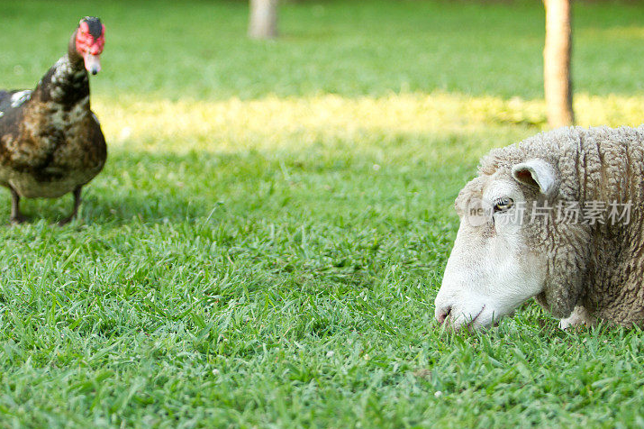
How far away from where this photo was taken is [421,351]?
247 inches

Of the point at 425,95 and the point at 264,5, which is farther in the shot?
the point at 264,5

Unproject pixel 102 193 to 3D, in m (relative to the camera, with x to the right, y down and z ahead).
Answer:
(-1.57, -0.15, 10.95)

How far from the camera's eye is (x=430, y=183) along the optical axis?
1149cm

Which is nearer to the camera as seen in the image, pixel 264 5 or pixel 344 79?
pixel 344 79

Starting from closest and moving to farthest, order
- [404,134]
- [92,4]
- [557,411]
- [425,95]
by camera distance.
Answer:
[557,411] < [404,134] < [425,95] < [92,4]

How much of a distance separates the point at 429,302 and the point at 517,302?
978mm

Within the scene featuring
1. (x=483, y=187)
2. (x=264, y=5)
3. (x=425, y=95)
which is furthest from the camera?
(x=264, y=5)

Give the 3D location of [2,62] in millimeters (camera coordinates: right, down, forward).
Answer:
(-4820, -2288, 23045)

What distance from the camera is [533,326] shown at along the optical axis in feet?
22.9

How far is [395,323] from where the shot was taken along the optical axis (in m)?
7.03

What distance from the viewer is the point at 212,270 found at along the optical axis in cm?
809

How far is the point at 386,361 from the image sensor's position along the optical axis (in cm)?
616

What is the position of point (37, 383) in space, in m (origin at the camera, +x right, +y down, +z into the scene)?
(-1.08, 0.64, 5.78)

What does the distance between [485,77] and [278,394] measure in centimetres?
1490

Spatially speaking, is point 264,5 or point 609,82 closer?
point 609,82

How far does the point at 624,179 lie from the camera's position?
6.48m

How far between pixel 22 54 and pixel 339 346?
1937 centimetres

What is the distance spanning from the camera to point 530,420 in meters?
5.33

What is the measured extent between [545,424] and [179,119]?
34.9 ft

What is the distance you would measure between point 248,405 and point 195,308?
171 cm

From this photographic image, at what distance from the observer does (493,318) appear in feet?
21.1

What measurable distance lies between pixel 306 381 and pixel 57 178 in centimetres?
392
